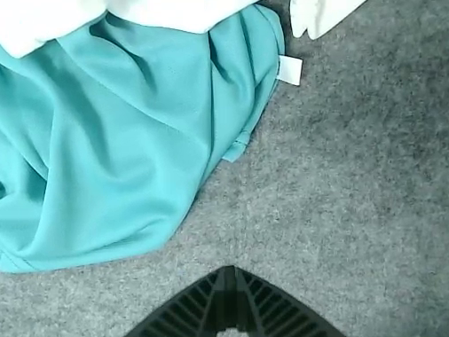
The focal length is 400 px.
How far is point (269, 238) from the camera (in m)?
0.23
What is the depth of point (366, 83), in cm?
20.4
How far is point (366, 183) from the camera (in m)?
0.21
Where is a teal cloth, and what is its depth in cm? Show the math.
Position in the image: (104, 128)
Endpoints: (124, 21), (136, 254)
Size in pixels = sqrt((136 - 124)^2 + (254 - 21)^2) = 233 px
Actual size ≈ 12.0 cm
Depth = focal length * actual size / size in pixels = 400 * 12.0 / 233 = 20.6 cm
